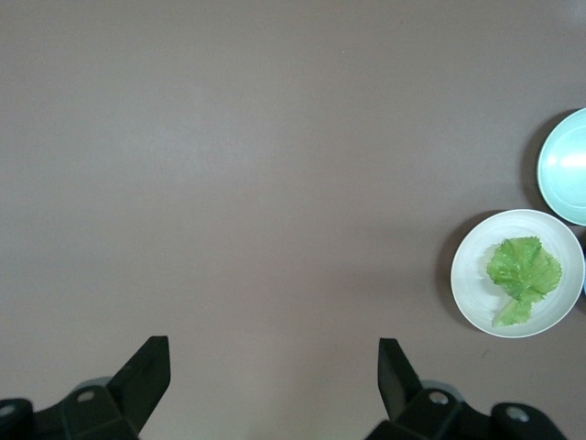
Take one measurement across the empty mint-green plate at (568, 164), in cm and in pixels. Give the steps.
True span: about 15.7 cm
Opposite edges: (561, 122), (561, 217)
Span in pixels = 217 - 122 = 95 px
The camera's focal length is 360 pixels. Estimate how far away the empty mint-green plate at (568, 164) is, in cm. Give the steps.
Distance = focal length * true span / span in pixels = 360 * 15.7 / 95 = 59.5 cm
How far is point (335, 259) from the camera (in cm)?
63.6
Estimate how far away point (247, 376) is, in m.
0.668
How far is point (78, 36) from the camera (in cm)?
60.4
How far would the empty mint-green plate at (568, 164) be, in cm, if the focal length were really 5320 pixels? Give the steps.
Distance = focal length * true span / span in pixels = 5320 * 15.7 / 95 = 879.2 cm
